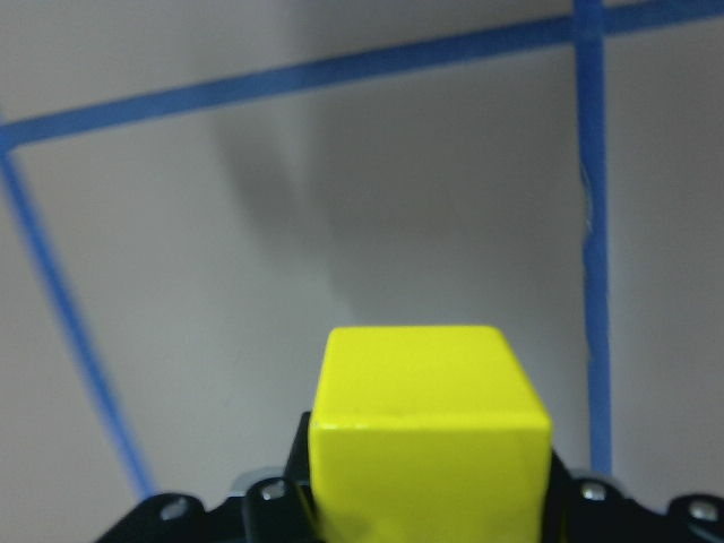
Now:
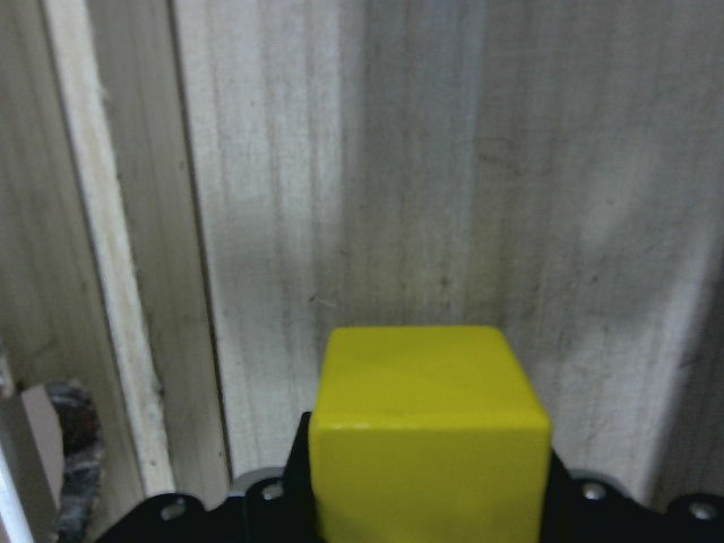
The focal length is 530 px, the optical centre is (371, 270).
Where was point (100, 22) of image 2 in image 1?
out of view
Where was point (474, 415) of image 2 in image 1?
moved
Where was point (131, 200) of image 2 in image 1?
out of view
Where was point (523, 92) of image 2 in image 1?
out of view
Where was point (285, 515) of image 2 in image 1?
on the gripper
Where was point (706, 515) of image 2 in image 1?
on the gripper
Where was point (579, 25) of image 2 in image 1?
out of view
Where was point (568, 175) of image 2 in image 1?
out of view
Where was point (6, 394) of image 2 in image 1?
out of view
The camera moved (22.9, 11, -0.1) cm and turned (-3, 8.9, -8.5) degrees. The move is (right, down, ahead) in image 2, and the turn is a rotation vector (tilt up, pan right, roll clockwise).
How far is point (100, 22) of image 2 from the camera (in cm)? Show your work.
Same point in image 1: out of view, so can't triangulate
Depth by eye ≈ 10.6 cm
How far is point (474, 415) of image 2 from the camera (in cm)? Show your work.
Same point in image 1: it moved, so can't triangulate
Depth by eye ≈ 11.0 cm
